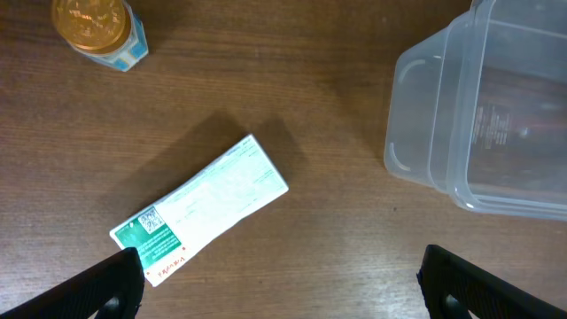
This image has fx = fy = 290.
- you're the gripper. is the small bottle @ (99, 26) less than 10 centimetres from your fingertips? Answer yes or no.
- no
